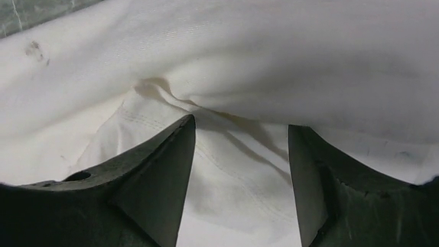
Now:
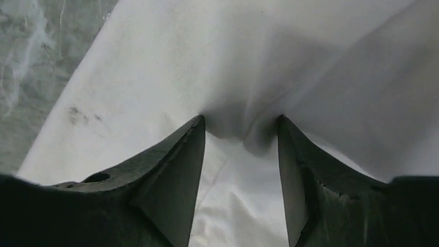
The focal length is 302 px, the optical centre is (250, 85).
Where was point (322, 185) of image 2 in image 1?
on the gripper
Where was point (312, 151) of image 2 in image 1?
on the gripper
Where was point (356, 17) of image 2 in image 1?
out of view
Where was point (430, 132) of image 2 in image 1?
out of view
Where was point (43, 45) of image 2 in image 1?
out of view
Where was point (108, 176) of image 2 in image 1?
on the gripper
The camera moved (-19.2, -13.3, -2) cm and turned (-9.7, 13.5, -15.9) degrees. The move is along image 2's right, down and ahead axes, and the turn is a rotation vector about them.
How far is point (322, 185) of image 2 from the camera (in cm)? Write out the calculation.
Match in image 1: it moves with the camera, so can't triangulate
Depth by eye ≈ 6.7 cm
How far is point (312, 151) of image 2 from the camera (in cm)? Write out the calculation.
Match in image 1: it moves with the camera, so can't triangulate
Depth by eye ≈ 9.7 cm
